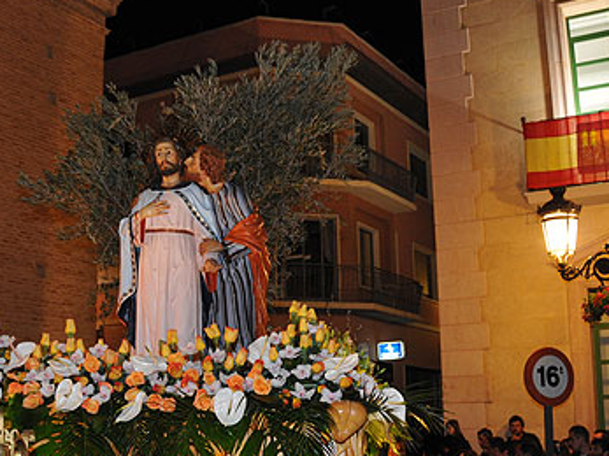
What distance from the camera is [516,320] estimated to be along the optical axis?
519 inches

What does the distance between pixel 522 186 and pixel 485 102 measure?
138cm

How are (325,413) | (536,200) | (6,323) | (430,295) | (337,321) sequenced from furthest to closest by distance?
1. (430,295)
2. (337,321)
3. (6,323)
4. (536,200)
5. (325,413)

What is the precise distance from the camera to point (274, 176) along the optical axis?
1328 centimetres

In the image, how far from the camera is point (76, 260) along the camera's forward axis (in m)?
18.8

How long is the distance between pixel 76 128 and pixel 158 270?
8.12 m

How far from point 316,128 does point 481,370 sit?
13.5 feet

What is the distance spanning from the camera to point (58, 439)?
4.95 meters

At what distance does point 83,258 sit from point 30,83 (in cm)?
369

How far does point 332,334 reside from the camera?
18.8 feet

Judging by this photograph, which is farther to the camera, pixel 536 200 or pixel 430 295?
pixel 430 295

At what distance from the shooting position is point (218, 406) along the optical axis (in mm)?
4644

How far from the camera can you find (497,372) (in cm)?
1318

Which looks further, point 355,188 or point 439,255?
point 355,188

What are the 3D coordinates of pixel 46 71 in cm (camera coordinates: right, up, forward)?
(-516, 315, 1842)

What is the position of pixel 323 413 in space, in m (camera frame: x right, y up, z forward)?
(0.10, -1.00, 5.02)

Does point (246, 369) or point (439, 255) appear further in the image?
point (439, 255)

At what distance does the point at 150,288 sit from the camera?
6498mm

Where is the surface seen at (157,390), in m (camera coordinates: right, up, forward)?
(-0.79, -0.87, 4.94)

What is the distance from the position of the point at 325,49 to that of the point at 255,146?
12.1m

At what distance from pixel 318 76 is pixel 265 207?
2002 millimetres

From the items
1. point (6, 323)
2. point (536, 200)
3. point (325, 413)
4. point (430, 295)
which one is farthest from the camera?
point (430, 295)

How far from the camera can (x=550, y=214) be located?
35.7 feet
